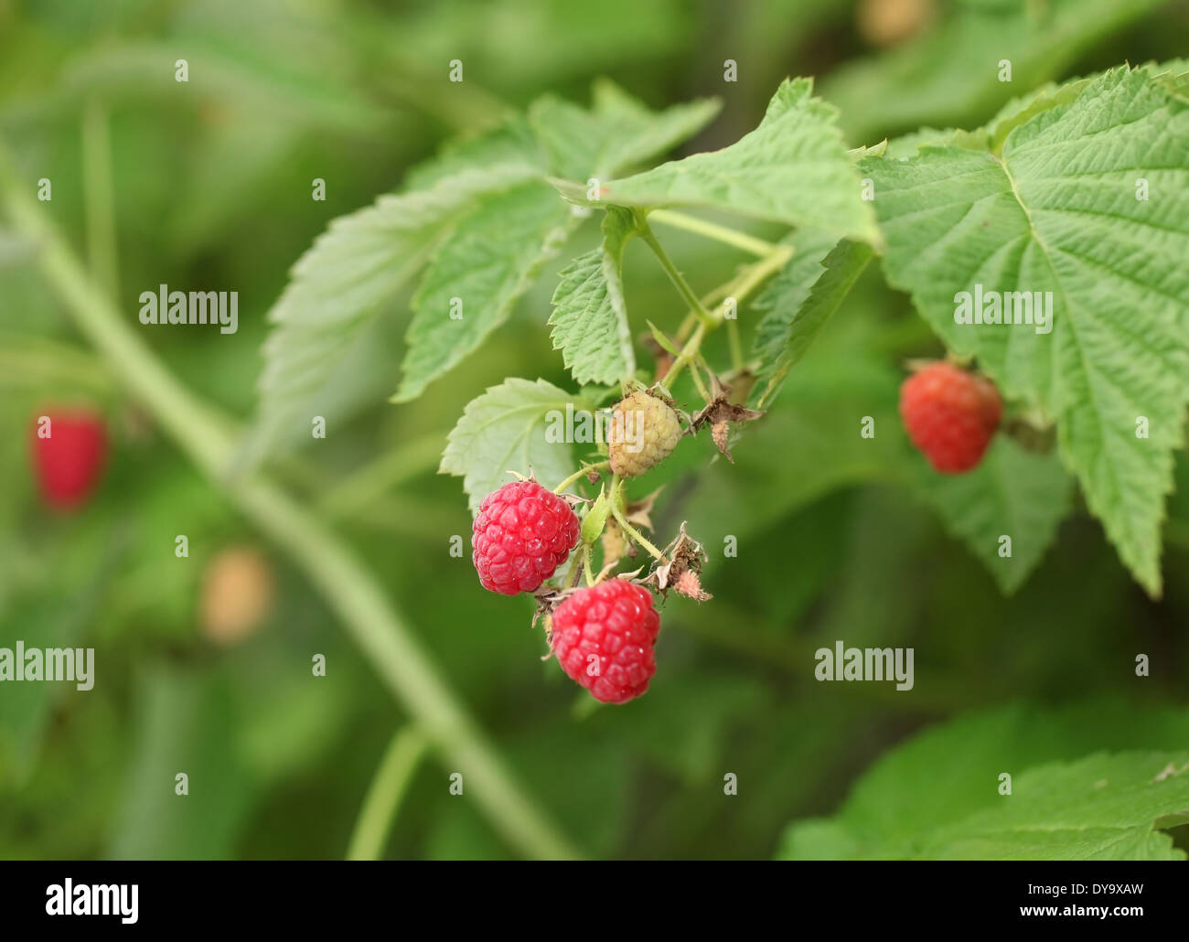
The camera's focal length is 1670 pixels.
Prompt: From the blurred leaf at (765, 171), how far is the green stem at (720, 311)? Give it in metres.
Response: 0.05 metres

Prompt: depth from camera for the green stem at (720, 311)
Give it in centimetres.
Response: 30 centimetres

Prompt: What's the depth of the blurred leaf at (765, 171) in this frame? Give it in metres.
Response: 0.25 metres

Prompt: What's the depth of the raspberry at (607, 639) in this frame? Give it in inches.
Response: 11 inches

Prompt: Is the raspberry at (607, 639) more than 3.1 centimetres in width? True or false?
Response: false

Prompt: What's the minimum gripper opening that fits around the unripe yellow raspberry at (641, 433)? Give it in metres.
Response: 0.01 metres

